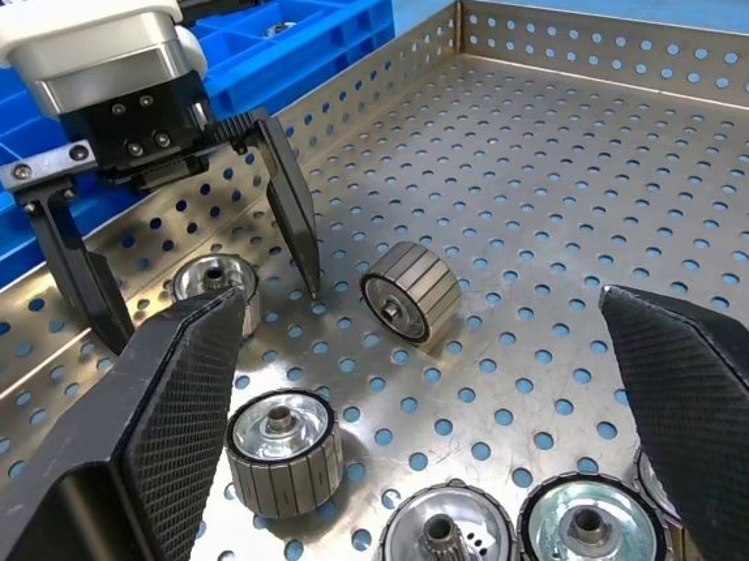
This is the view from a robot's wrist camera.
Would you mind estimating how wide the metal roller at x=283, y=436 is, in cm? 3.3 cm
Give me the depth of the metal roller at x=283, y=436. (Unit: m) 0.156 m
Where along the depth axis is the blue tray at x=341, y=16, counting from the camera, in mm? 337 mm
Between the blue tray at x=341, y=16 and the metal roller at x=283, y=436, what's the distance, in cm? 27.9 cm
